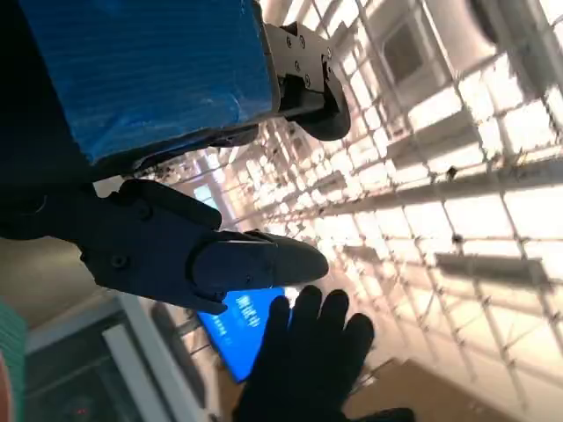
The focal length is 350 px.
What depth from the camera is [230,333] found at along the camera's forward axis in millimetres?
1079

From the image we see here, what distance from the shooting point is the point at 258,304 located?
1099 mm

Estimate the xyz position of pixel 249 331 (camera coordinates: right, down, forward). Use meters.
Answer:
(-0.098, 0.373, 1.091)

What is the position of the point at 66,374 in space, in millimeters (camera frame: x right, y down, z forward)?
(-640, 484, 1022)

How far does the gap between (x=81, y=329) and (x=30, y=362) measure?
0.540 feet

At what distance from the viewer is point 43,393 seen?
1008 millimetres

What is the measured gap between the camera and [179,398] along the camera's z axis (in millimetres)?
993

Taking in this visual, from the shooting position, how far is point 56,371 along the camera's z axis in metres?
1.017

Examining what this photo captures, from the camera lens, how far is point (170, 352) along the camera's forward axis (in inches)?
40.47

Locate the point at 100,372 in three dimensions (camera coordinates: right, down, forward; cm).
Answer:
(-54.6, 48.4, 103.9)

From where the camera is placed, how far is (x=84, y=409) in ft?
3.385

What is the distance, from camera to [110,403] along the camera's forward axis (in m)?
1.047

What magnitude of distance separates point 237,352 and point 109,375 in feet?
1.287

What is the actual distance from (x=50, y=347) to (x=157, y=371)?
0.334 m

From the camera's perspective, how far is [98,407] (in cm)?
104.0

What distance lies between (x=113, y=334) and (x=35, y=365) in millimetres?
271
